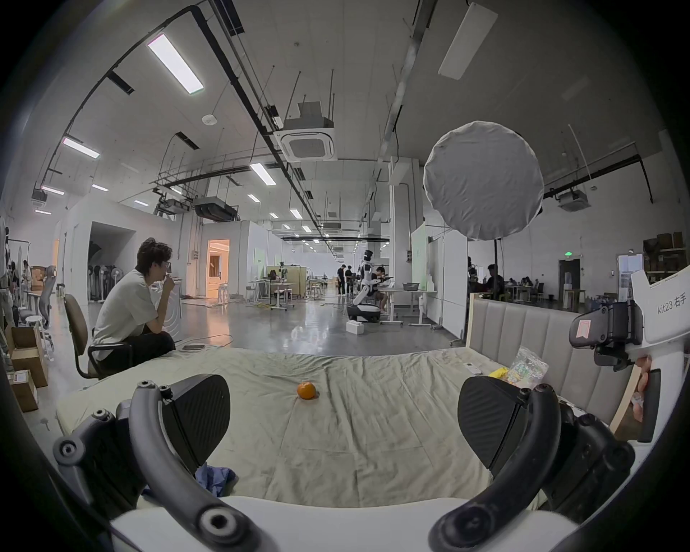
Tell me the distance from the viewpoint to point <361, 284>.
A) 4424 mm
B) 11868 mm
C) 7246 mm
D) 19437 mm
A
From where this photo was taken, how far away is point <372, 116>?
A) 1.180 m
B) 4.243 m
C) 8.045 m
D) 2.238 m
B
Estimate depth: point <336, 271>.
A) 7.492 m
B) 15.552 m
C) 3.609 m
A
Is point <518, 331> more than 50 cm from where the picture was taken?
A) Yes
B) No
A
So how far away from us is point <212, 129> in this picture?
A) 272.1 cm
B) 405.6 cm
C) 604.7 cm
B
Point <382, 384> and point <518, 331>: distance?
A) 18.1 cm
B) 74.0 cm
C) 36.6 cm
B
